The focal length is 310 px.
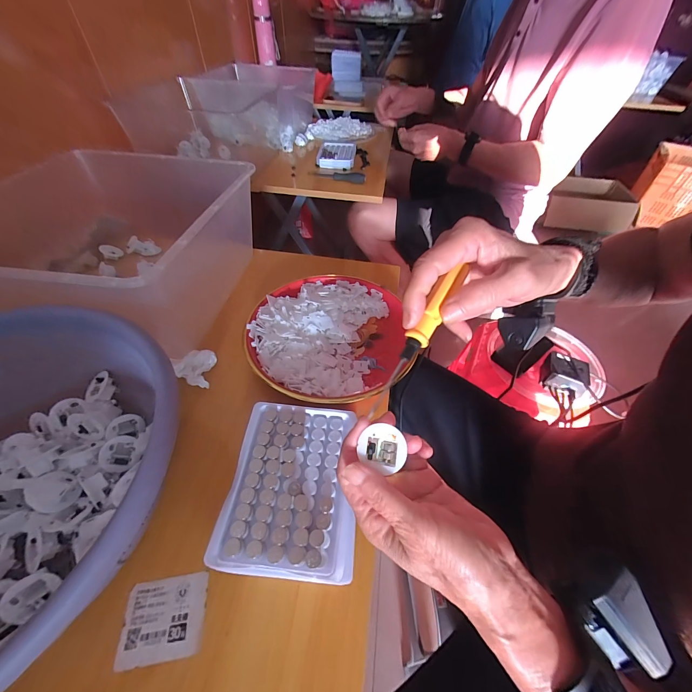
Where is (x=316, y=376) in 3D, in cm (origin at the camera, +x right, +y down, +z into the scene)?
(-3.4, 3.5, 35.2)

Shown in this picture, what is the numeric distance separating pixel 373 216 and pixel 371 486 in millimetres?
705

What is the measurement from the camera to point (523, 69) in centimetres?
64.9

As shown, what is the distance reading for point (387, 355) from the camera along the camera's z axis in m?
0.396

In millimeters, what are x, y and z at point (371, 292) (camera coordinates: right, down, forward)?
(38, -80, 458)

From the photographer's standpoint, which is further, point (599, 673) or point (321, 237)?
point (321, 237)

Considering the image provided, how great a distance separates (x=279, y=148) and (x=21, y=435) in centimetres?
83.1

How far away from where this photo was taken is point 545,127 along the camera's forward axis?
63.0 centimetres

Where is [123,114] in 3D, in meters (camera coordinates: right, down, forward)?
(-0.489, -0.508, 0.672)

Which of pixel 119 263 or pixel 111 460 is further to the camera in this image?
pixel 119 263

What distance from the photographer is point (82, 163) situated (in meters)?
0.462

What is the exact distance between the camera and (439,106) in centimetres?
86.0

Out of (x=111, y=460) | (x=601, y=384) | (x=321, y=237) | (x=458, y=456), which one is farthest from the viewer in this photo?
(x=321, y=237)

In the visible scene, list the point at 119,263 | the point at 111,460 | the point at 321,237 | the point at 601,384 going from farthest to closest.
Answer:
the point at 321,237 → the point at 601,384 → the point at 119,263 → the point at 111,460

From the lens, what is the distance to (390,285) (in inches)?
21.89

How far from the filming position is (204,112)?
2.604 feet

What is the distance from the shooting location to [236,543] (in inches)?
8.64

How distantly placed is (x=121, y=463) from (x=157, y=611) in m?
0.129

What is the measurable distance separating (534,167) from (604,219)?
1254mm

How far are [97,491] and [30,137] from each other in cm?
76.6

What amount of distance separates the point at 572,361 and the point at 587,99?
50.3 cm

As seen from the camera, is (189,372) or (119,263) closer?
(189,372)

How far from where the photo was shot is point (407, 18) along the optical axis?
145.7cm
